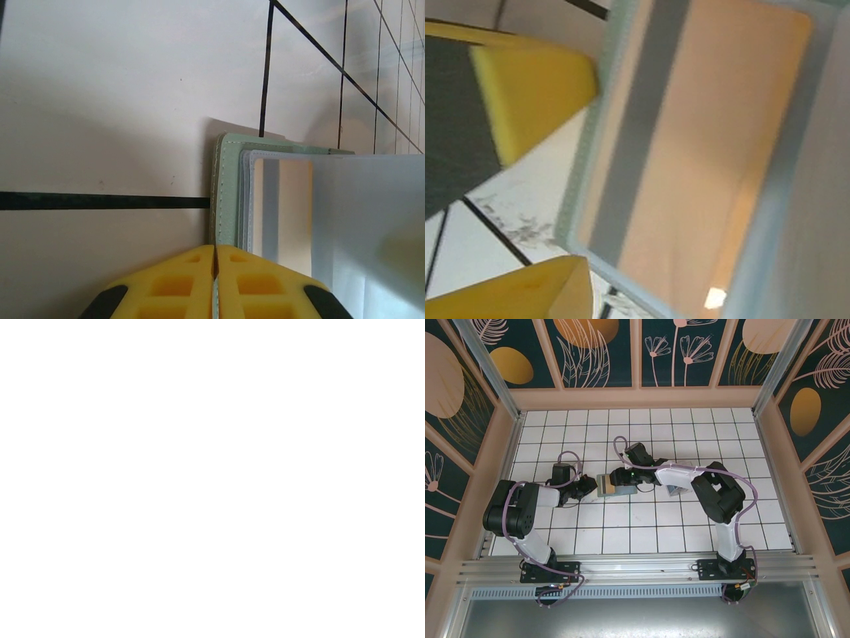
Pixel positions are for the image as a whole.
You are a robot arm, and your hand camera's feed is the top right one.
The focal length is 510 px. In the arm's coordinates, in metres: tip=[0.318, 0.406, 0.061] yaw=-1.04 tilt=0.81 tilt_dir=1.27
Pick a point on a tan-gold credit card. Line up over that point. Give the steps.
Tan-gold credit card: pixel (712, 117)
Spot straight below the gripper: (784, 249)
Error right in the image ≈ -0.019 m
Error up in the image ≈ 0.032 m
Image right, in the arm's axes = (cos(yaw), sin(yaw)) = (cos(-1.04), sin(-1.04)) = (0.506, -0.862)
Image up, in the arm's axes = (-sin(yaw), cos(yaw)) = (0.862, 0.506)
Move = error right × image right + error up × image up = -0.019 × (0.506, -0.862) + 0.032 × (0.862, 0.506) = (0.018, 0.033) m
Goal = tip + move = (0.318, 0.406) + (0.018, 0.033) = (0.336, 0.439) m
Length of the move = √(0.018² + 0.033²) = 0.038 m
Lined up before moving (within 0.02 m)? 0.038 ≥ 0.02, so no
